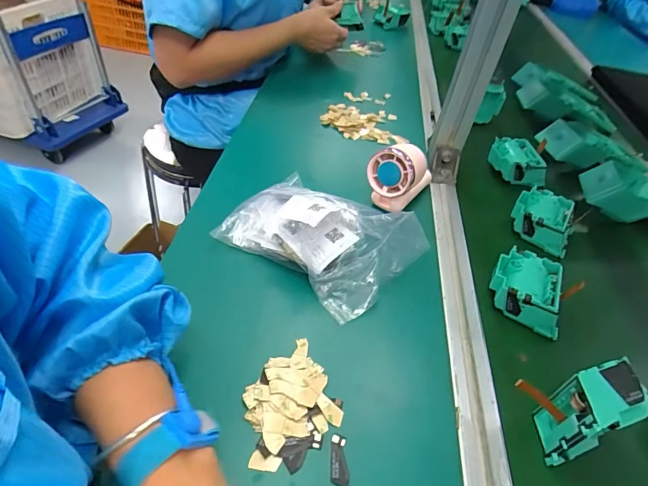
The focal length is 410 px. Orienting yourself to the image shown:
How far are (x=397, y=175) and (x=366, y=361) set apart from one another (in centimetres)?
22.7

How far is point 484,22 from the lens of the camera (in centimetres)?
50.2

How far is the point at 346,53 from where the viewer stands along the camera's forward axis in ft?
3.026

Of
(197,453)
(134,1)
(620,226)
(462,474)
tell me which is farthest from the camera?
(134,1)

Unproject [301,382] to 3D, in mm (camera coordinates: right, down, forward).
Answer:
(-19, 116, 343)

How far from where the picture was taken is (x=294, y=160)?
0.679m

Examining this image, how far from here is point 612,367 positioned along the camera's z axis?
31.9 cm

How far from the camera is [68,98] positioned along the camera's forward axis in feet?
5.368

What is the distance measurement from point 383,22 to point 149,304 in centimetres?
105.0

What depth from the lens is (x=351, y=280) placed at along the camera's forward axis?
0.413 meters

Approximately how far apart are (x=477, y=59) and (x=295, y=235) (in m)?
0.339

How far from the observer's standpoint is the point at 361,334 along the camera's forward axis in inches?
15.43

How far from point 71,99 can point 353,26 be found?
1.327 m

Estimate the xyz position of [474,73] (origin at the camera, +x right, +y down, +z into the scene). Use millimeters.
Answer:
(198, -223, 544)

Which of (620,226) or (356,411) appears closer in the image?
(356,411)

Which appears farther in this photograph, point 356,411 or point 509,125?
point 509,125

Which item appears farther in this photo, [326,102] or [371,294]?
[326,102]

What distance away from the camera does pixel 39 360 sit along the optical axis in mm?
250

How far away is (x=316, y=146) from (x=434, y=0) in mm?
1038

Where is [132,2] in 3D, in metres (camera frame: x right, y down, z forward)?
(-1.035, -1.299, 2.228)

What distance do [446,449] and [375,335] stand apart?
0.111 m

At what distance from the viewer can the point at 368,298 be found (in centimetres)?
40.7

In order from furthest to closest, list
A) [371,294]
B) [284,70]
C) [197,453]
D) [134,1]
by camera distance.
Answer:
[134,1]
[284,70]
[371,294]
[197,453]
